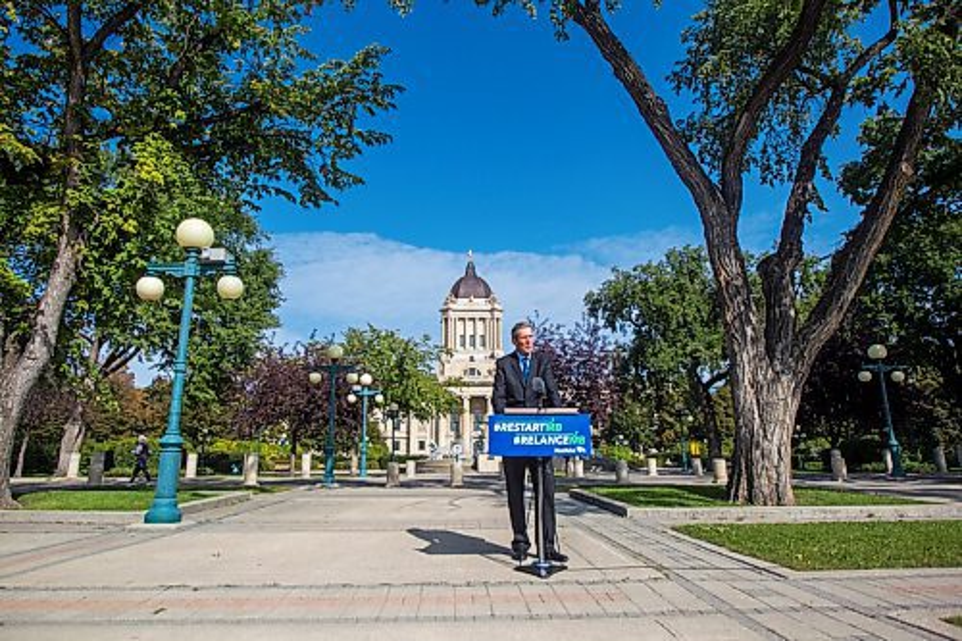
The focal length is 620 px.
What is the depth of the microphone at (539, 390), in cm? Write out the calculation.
Edge pixels: (537, 376), (542, 408)
Actual size across the view: about 28.4 cm
Apparent size = sqrt((542 - 537)^2 + (408 - 376)^2) = 32 px
Depth = focal length * actual size / apparent size = 620 * 28.4 / 32 = 550.2 cm
